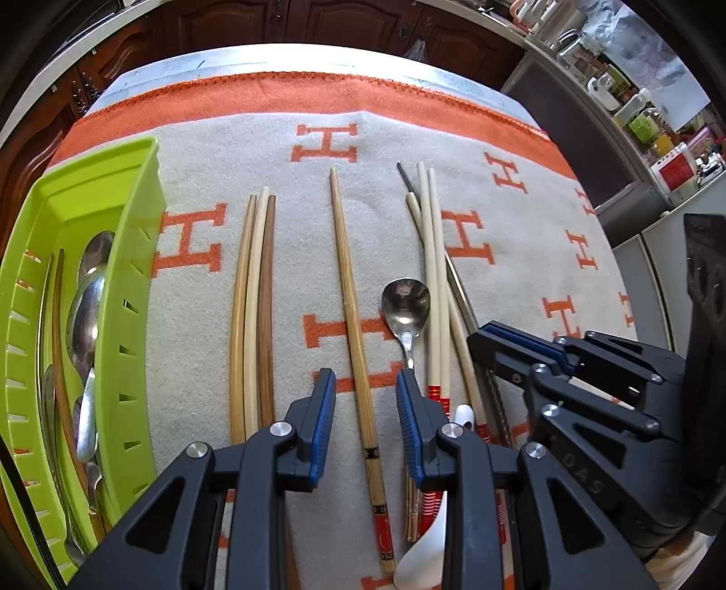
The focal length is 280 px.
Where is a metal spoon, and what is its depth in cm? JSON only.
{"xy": [404, 302], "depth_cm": 14.0}
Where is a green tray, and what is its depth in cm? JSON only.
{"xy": [135, 227], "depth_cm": 9.4}
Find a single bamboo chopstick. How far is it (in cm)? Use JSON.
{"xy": [346, 282], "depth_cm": 14.4}
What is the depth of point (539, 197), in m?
0.23
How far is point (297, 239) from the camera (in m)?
0.15
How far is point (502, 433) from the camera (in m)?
0.14
